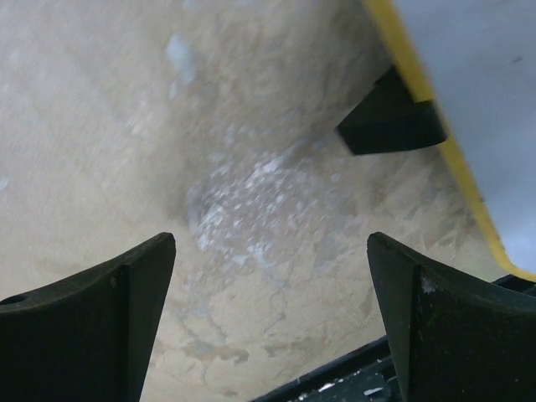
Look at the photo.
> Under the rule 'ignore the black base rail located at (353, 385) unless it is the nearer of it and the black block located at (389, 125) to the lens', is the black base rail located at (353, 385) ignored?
Yes.
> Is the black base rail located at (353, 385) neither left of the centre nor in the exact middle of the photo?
Yes.
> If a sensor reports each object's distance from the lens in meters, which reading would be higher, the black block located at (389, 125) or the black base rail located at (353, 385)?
The black base rail.
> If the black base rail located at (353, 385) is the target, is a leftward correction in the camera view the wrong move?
Yes.
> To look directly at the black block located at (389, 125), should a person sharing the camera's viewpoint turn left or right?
Right.
